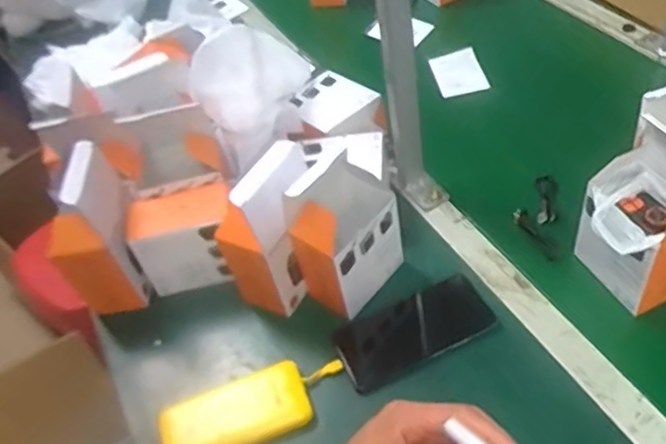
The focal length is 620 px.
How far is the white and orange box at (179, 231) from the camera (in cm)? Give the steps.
Opposite edges: (181, 190), (180, 292)
Physical size ~ 11.5 cm
Apparent size = sqrt((181 - 180)**2 + (292 - 190)**2) = 102 px
Depth = focal length * physical size / apparent size = 620 * 11.5 / 102 = 69.9 cm
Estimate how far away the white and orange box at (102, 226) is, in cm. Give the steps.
Opposite edges: (79, 140), (121, 312)
Physical size ~ 19.4 cm
Apparent size = sqrt((121 - 79)**2 + (312 - 140)**2) = 177 px
Depth = focal length * physical size / apparent size = 620 * 19.4 / 177 = 68.0 cm
